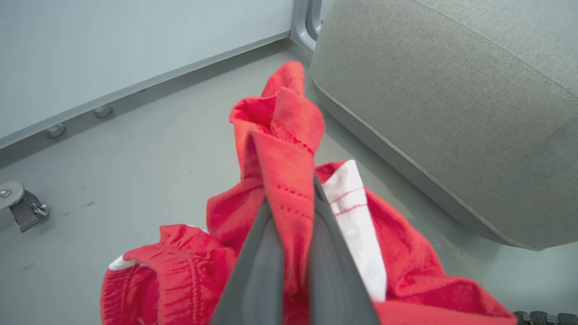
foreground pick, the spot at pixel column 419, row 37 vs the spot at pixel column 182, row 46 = The spot at pixel column 419, row 37.
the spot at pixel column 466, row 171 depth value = 14 inches.
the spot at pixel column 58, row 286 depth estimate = 13 inches.
